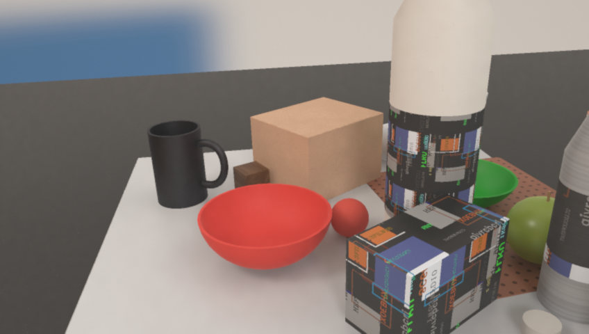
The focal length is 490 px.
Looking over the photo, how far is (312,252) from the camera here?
523mm

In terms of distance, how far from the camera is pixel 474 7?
0.405 m

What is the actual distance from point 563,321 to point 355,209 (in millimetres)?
214

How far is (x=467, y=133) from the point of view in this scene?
0.442 metres

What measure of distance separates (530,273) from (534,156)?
2.467 metres

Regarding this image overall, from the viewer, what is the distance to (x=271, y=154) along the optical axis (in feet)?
2.102

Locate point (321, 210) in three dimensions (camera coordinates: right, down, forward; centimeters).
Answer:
(2.9, 4.7, 53.4)

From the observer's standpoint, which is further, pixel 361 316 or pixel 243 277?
pixel 243 277

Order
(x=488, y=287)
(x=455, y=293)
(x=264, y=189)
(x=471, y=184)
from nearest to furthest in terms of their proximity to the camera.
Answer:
(x=455, y=293)
(x=488, y=287)
(x=471, y=184)
(x=264, y=189)

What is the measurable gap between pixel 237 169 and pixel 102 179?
2.145 meters

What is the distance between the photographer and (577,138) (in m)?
0.379

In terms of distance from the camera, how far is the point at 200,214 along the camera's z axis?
508 mm

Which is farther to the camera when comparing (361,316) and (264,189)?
(264,189)

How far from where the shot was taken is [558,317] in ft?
1.377

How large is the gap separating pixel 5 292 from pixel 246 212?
5.063 ft

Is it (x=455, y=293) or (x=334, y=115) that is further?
(x=334, y=115)

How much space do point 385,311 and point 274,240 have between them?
0.626 ft

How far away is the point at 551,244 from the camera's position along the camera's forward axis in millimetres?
413

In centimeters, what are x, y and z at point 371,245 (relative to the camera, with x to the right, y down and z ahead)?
(5.9, 6.0, 37.9)

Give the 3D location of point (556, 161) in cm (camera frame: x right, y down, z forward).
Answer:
(138.3, -2.8, 261.0)

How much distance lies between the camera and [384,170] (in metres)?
0.712

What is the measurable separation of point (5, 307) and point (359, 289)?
1651 mm

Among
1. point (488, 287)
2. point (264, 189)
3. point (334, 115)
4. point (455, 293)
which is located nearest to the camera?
point (455, 293)
